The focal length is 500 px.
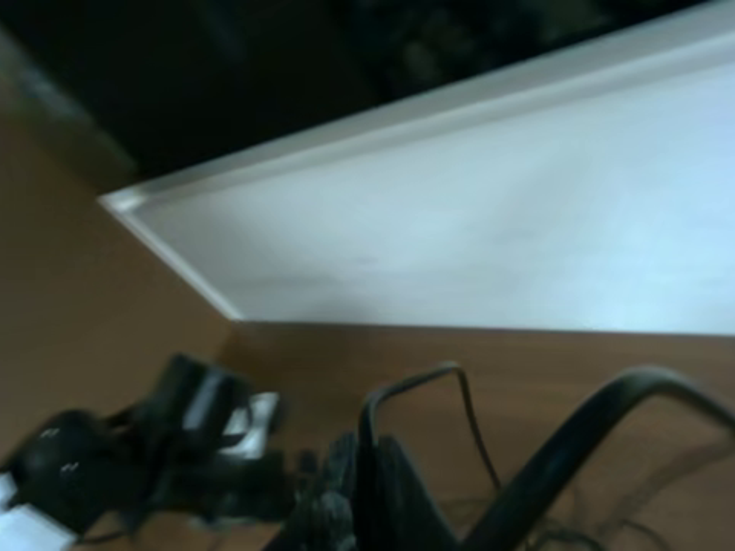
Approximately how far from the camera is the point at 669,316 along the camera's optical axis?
62.0 centimetres

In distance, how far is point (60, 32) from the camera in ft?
2.70

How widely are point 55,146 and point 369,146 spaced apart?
26.58 inches

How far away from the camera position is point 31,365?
0.88 meters

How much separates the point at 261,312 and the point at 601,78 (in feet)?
2.82

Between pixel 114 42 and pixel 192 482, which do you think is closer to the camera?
pixel 192 482

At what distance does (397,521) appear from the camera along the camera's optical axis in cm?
6.2

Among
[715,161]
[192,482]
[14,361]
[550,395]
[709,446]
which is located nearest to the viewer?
[192,482]

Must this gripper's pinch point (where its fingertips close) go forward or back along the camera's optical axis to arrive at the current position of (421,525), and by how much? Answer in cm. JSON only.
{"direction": "back", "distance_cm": 3.5}

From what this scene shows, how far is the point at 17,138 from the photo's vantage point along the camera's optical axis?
88.5 cm

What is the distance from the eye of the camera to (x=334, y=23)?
64.7 centimetres

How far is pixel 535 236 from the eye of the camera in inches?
23.98

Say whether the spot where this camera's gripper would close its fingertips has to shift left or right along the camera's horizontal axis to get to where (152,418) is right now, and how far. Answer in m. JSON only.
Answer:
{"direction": "left", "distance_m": 0.168}

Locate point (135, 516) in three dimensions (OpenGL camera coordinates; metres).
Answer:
(-0.167, -0.174, -0.358)

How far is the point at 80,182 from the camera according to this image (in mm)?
962

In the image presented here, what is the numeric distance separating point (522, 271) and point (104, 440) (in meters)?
0.52

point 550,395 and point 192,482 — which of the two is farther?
point 550,395

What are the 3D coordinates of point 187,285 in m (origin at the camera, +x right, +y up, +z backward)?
(-0.406, -0.022, -1.127)

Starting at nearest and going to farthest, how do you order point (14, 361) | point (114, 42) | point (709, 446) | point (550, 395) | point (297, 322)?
point (709, 446), point (550, 395), point (114, 42), point (14, 361), point (297, 322)

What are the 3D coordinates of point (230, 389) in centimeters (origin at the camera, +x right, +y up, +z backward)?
(-11.3, -9.4, -41.1)

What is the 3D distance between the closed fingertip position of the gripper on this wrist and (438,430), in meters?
0.66

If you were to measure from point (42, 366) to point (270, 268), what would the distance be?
44.1 centimetres

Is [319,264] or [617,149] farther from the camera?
[319,264]

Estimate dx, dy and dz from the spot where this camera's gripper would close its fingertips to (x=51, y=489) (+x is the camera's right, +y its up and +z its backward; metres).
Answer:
(-0.205, -0.103, -0.226)

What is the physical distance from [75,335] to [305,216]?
0.53 metres

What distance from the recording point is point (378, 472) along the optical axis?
7.6 centimetres

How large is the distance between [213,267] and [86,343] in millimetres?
278
